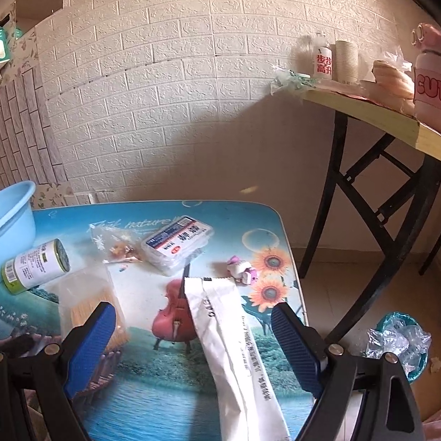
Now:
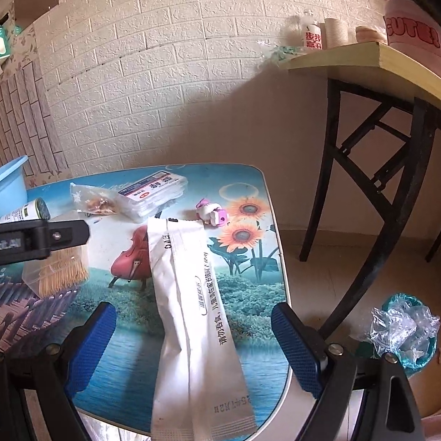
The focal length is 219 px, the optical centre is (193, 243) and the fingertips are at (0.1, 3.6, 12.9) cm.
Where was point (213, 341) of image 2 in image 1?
[259, 398]
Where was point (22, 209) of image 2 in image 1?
[39, 253]
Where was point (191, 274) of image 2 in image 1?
[234, 339]
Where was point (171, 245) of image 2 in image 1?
[215, 313]
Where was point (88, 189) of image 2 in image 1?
[109, 232]
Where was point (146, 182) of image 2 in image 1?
[173, 231]
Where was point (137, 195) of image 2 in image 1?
[168, 249]
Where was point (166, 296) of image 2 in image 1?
[221, 366]
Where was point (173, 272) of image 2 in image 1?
[222, 342]
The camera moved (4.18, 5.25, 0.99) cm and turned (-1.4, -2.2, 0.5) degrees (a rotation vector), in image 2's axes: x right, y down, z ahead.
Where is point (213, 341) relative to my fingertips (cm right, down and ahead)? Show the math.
Same point in image 1: (259, 398)
Lens distortion: too large to triangulate
Depth by eye ≈ 10.9 cm
Right of the camera ≈ 1.1 cm
Down from the camera ≈ 5.3 cm
Offset = (right, down, depth) - fingertips = (1.1, 5.3, 10.9) - (0.1, 3.6, 12.9) = (1.0, 1.7, -2.0) cm
Would closing now pinch that exact spot? maybe
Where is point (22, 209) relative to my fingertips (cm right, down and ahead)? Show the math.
Same point in image 1: (39, 253)
Lens distortion: too large to triangulate
Depth by eye ≈ 21.5 cm
Right of the camera ≈ -21.9 cm
Down from the camera ≈ -4.4 cm
Offset = (right, down, depth) - fingertips = (-21.9, -4.4, 21.5) - (0.1, 3.6, 12.9) = (-22.0, -8.0, 8.6) cm
Would closing now pinch that exact spot? no
